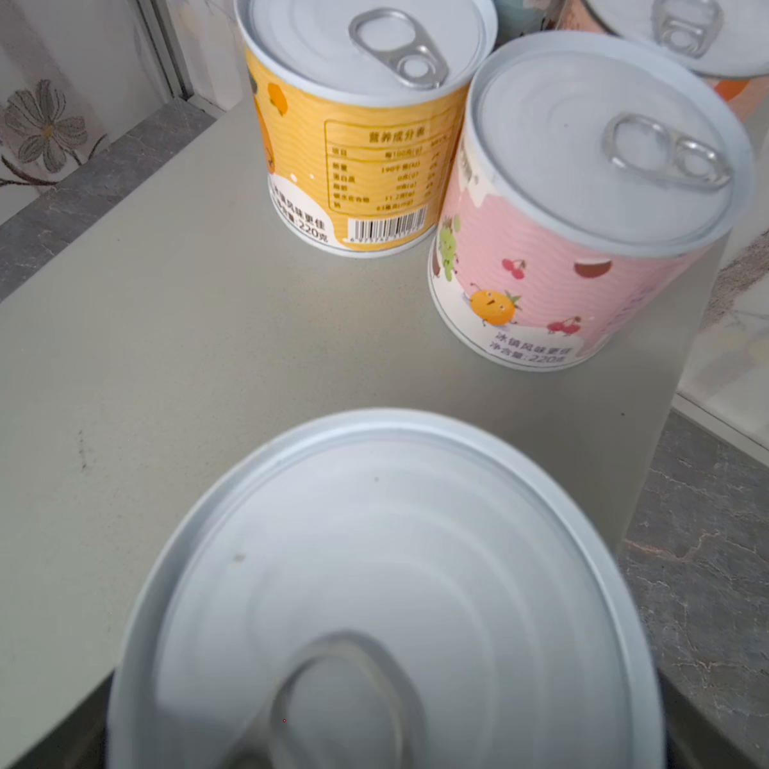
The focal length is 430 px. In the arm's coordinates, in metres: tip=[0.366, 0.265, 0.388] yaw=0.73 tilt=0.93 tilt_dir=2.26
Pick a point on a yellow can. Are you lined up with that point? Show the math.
Yellow can: at (358, 78)
Where the gripper would land if lowered straight down: (374, 614)
Gap right in the image ≈ -0.008 m
Gap up in the image ≈ 0.120 m
Image right, in the arm's axes = (cos(yaw), sin(yaw)) = (cos(0.73), sin(0.73)) = (0.745, 0.667)
Image up, in the arm's axes = (-sin(yaw), cos(yaw)) = (-0.667, 0.745)
Move = gap right · image right + gap up · image up = -0.008 · (0.745, 0.667) + 0.120 · (-0.667, 0.745) = (-0.086, 0.084) m
Target = tip + move = (0.366, 0.265) + (-0.086, 0.084) = (0.280, 0.349) m
Distance to move = √((-0.086)² + 0.084²) = 0.120 m
Lined up (within 0.02 m)? 0.120 ≥ 0.02, so no
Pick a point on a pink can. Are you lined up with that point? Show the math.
Pink can: at (602, 180)
Where the gripper would land if lowered straight down: (374, 614)
Gap right in the image ≈ 0.054 m
Gap up in the image ≈ 0.090 m
Image right, in the arm's axes = (cos(yaw), sin(yaw)) = (cos(0.73), sin(0.73)) = (0.745, 0.667)
Image up, in the arm's axes = (-sin(yaw), cos(yaw)) = (-0.667, 0.745)
Move = gap right · image right + gap up · image up = 0.054 · (0.745, 0.667) + 0.090 · (-0.667, 0.745) = (-0.020, 0.103) m
Target = tip + move = (0.366, 0.265) + (-0.020, 0.103) = (0.346, 0.368) m
Distance to move = √((-0.020)² + 0.103²) = 0.105 m
Lined up (within 0.02 m)? 0.105 ≥ 0.02, so no
